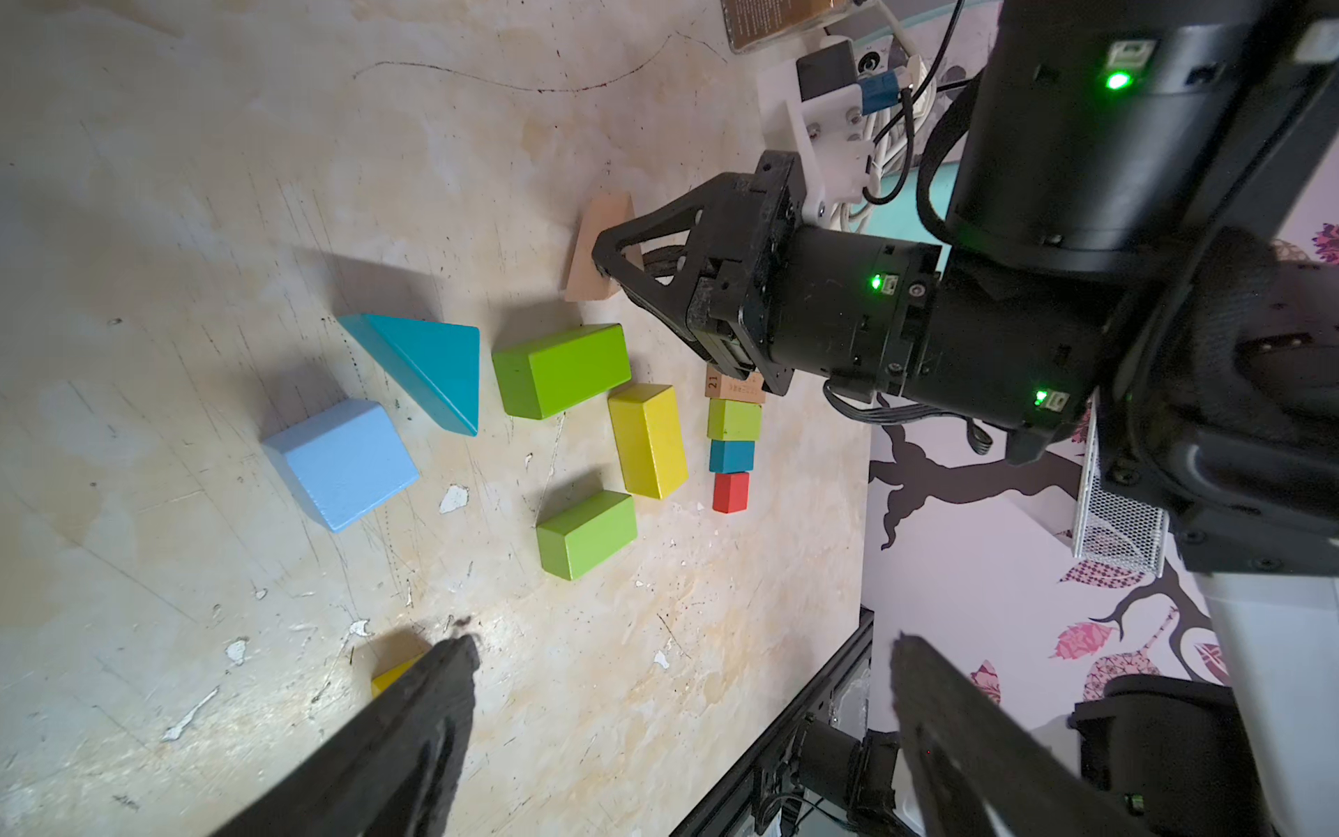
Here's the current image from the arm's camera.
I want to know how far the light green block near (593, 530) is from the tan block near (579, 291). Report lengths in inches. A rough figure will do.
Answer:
5 inches
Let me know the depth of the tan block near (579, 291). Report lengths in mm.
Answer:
249 millimeters
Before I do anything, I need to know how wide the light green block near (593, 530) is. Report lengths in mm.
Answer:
31 millimeters
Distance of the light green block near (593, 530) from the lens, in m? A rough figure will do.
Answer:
0.25 meters
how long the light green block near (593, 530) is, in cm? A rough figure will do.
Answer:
5 centimeters
